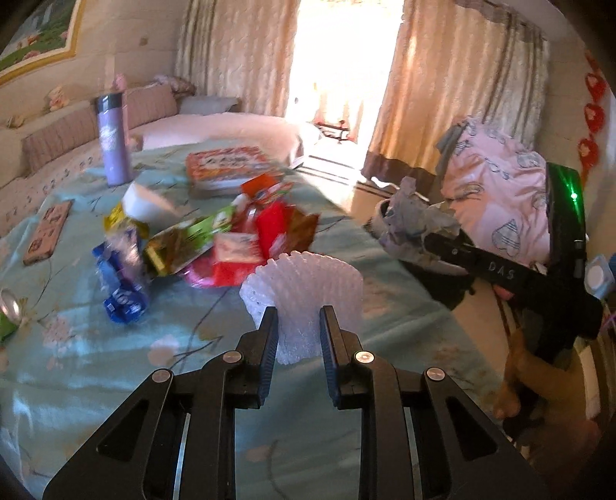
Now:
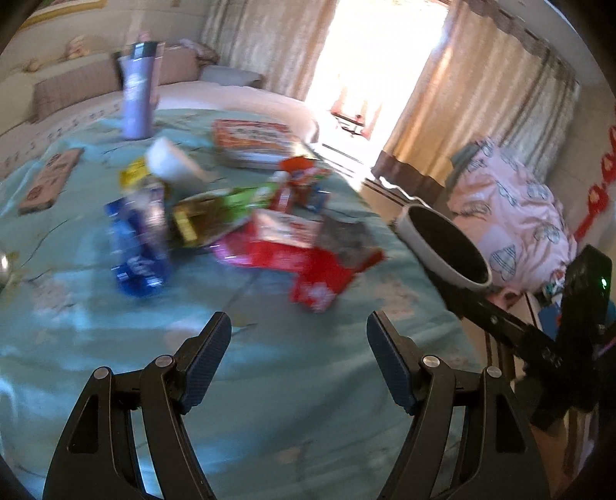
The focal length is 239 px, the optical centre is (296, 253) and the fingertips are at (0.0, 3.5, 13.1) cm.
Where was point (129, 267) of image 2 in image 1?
[114, 299]
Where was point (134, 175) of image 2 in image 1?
[115, 219]
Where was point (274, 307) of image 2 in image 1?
[239, 320]
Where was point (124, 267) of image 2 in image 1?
[111, 299]
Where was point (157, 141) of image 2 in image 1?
[129, 186]
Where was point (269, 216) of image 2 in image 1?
[229, 238]
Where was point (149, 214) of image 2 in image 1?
[126, 252]
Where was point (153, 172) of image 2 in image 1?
[129, 215]
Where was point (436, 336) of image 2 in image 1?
[417, 327]
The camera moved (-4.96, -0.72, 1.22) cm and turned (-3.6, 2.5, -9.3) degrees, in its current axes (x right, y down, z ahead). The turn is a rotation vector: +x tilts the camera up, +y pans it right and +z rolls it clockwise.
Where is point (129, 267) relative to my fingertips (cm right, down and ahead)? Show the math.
In image 1: (114, 299)
Lens distortion: too large to triangulate
Depth by eye ≈ 14.7 cm
Right of the camera ≈ -12.6 cm
Down from the camera ≈ 1.1 cm
From the fingertips = (right, down, depth) - fingertips = (-12.6, 1.1, 14.7) - (0.0, 3.5, 13.1) = (-12.6, -2.4, 1.6) cm
Between the fingers? no
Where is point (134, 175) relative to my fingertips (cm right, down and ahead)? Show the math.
In image 1: (115, 219)
Lens distortion: too large to triangulate
Depth by eye ≈ 20.5 cm
Right of the camera ≈ -17.6 cm
Down from the camera ≈ -8.5 cm
From the fingertips = (right, down, depth) - fingertips = (-17.6, -8.5, 20.5) - (0.0, 3.5, 13.1) = (-17.6, -12.0, 7.4) cm
Between the fingers? no
